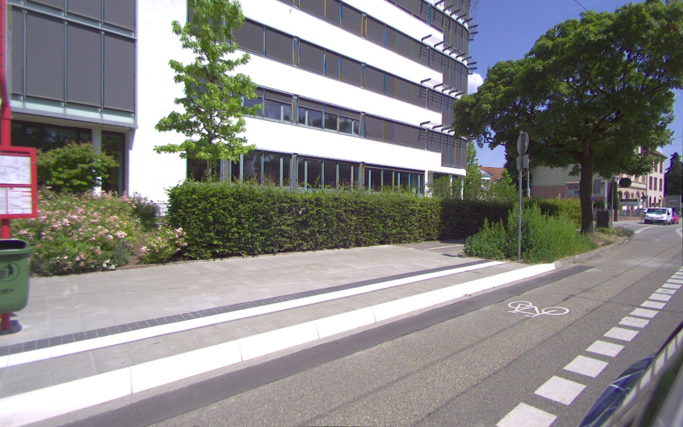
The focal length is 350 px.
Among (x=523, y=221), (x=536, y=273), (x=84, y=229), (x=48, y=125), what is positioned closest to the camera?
(x=84, y=229)

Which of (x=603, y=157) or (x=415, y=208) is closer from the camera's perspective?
(x=415, y=208)

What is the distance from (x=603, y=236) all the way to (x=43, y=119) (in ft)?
75.5

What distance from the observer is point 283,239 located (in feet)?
32.3

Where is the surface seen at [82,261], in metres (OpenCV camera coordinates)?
(-4.84, 0.95, 6.73)

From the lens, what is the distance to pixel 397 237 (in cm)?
1285

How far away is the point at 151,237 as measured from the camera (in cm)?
811

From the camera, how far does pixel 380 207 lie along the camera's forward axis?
39.8 feet

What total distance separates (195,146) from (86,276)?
4.13 m

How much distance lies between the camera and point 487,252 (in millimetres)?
10073

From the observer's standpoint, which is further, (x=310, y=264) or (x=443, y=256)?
(x=443, y=256)

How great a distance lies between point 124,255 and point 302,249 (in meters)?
4.53

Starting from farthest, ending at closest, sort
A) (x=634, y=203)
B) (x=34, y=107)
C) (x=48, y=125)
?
(x=634, y=203) → (x=48, y=125) → (x=34, y=107)

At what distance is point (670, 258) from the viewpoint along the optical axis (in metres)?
10.7

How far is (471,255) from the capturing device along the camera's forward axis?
397 inches

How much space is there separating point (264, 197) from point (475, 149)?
102ft

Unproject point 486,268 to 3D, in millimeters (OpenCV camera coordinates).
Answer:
(3393, 1293, 8031)

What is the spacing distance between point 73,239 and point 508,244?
10443 mm

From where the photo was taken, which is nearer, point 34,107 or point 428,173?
point 34,107

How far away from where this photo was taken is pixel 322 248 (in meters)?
10.7

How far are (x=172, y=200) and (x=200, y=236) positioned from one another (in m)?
1.02

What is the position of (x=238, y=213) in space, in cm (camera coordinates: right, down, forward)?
(-247, 10, 890)

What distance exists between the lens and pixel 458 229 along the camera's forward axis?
610 inches
